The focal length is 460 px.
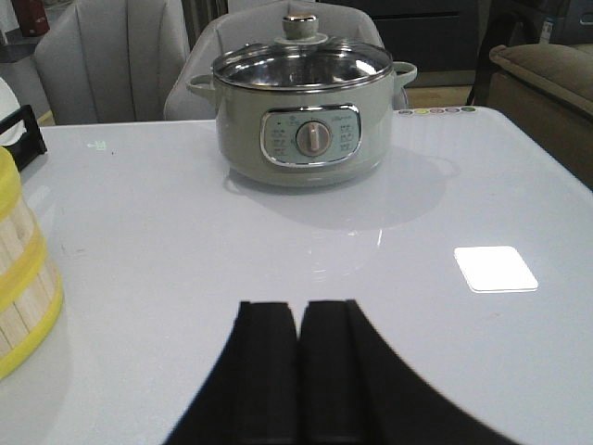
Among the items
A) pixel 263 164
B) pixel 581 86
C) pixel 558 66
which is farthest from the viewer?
pixel 558 66

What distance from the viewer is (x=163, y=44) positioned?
1327 mm

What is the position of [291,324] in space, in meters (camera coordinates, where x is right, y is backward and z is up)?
(0.000, -0.105, -0.026)

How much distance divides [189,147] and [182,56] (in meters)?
0.675

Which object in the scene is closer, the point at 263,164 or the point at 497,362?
the point at 497,362

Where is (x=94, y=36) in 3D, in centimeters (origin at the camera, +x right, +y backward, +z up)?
(-60.7, -140.0, 53.2)

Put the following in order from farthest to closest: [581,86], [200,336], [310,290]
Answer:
[581,86] > [310,290] > [200,336]

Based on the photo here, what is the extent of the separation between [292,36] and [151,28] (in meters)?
0.932

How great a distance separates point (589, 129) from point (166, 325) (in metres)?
1.166

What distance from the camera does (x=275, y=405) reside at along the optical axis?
0.080 m

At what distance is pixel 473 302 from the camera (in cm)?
41.3

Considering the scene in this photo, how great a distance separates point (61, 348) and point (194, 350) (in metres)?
0.114

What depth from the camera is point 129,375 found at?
1.190 ft

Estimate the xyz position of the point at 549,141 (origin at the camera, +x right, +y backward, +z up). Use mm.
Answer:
(730, -1310, 200)

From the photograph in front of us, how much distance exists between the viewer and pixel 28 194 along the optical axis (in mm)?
625

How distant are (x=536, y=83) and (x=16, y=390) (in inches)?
58.68

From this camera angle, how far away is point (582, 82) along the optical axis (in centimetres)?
121.3

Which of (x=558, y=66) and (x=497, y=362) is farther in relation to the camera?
(x=558, y=66)

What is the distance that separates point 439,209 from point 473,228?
1.93 inches

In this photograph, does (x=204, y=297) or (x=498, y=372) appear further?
(x=204, y=297)

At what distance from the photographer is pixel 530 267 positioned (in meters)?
0.452

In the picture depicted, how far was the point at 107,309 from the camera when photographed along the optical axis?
428mm

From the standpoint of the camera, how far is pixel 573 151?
1210 mm
